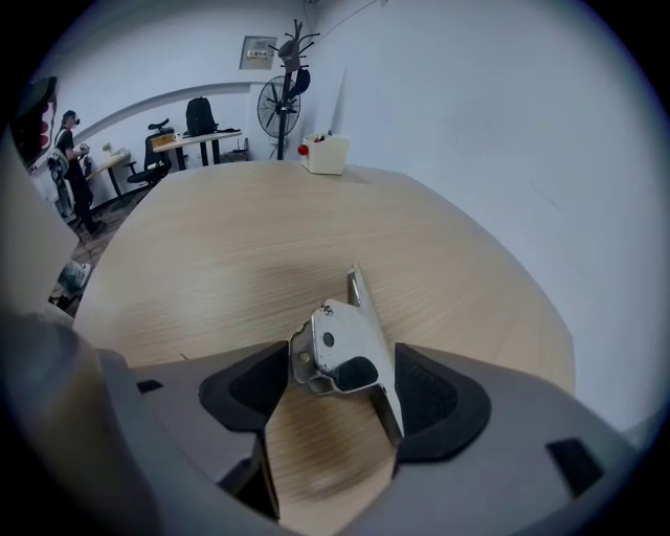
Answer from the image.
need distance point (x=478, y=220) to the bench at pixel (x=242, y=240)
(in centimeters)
76.5 cm.
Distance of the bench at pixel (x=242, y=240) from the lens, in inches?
7.2 in.
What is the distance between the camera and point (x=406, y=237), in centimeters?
26.5 cm.
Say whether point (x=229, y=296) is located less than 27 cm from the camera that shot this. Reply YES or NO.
YES.
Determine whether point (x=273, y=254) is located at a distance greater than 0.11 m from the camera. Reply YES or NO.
YES.
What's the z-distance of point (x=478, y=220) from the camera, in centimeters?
48.8 cm.
